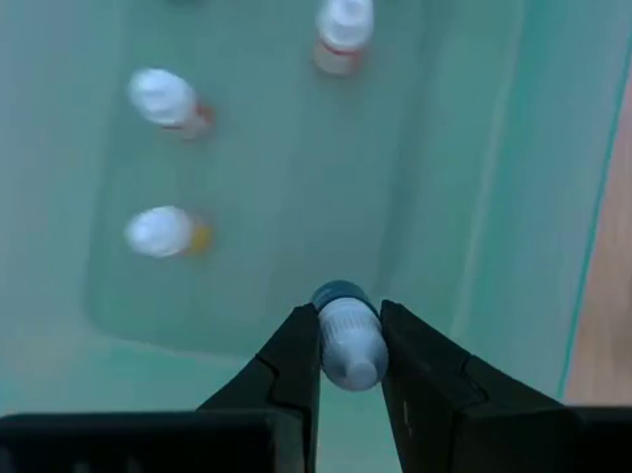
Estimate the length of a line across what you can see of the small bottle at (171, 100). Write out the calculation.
Real size ≈ 1.8 cm
Opposite edges: (157, 124), (183, 81)
Apparent size = √((183 − 157)² + (124 − 81)²) = 50 px
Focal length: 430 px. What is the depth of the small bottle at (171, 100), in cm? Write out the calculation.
Distance = focal length × real size ÷ apparent size = 430 × 1.8 ÷ 50 = 15.5 cm
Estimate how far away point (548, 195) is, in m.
0.198
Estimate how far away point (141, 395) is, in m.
0.195
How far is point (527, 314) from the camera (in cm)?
20.0
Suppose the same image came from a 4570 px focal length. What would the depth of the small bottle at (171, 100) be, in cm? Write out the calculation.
Distance = focal length × real size ÷ apparent size = 4570 × 1.8 ÷ 50 = 164.5 cm
